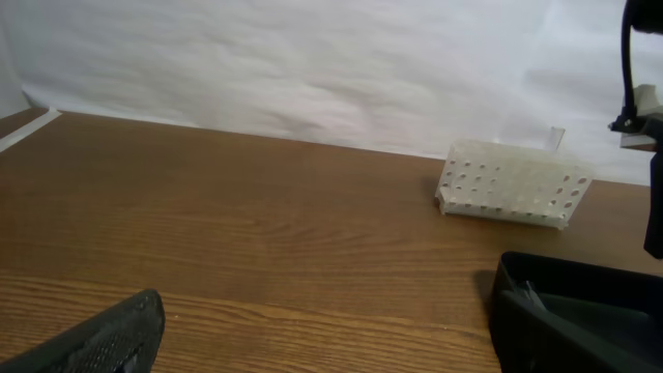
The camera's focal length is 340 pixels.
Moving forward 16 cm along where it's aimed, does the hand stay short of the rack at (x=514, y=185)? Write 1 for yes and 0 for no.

1

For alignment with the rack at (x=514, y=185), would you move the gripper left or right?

I'm going with right.

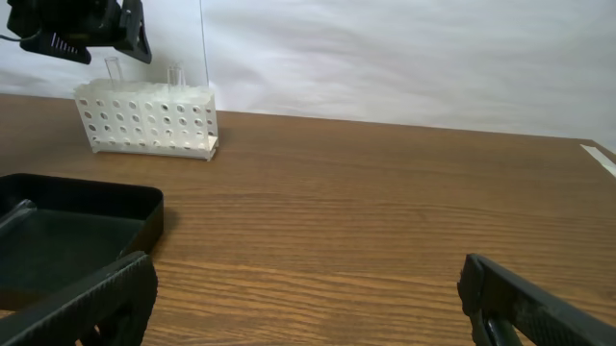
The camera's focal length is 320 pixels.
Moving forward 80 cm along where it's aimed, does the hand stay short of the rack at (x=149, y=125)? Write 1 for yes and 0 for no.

0

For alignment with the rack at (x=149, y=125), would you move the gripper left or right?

I'm going with left.

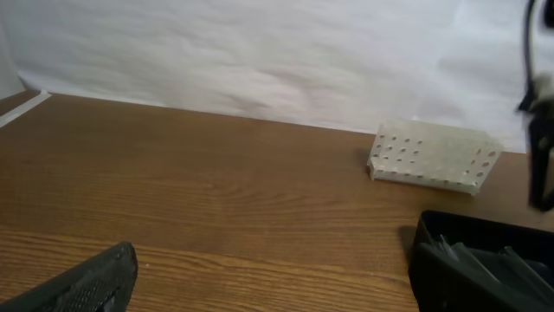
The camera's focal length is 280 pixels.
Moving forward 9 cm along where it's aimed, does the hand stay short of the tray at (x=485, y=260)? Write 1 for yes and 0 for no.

1

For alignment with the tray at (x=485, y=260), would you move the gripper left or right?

I'm going with right.

